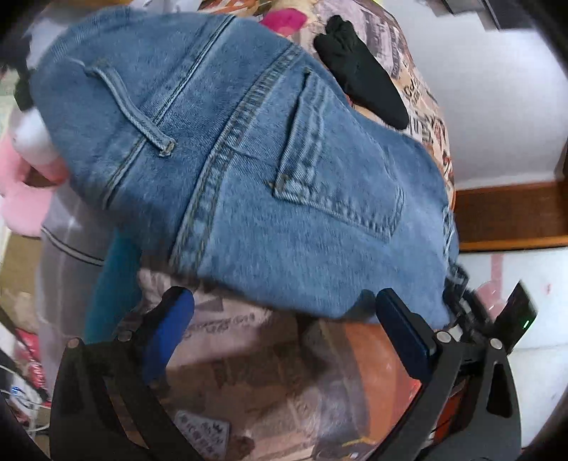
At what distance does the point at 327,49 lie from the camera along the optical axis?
24.0 cm

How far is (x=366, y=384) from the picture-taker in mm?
100

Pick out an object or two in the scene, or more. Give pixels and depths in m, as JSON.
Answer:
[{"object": "jeans", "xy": [248, 170], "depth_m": 0.100}]

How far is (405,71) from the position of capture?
457mm

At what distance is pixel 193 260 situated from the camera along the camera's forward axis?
0.280 feet

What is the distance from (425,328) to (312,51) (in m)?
0.337

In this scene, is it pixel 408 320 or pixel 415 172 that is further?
pixel 415 172

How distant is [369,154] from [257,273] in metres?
0.133

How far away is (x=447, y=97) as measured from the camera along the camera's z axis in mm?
1103

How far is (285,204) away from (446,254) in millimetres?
258

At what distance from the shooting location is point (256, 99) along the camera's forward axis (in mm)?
107

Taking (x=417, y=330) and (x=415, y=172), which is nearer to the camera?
(x=417, y=330)

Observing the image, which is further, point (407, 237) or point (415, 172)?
point (415, 172)

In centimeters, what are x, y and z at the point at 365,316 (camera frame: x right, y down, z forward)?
(5.3, 5.8, 12.7)

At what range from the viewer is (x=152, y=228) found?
8.3 cm

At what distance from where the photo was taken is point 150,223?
82mm

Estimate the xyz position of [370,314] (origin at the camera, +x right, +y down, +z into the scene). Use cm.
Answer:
(5.7, 5.7, 12.8)

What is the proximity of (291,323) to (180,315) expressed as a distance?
6.3 cm
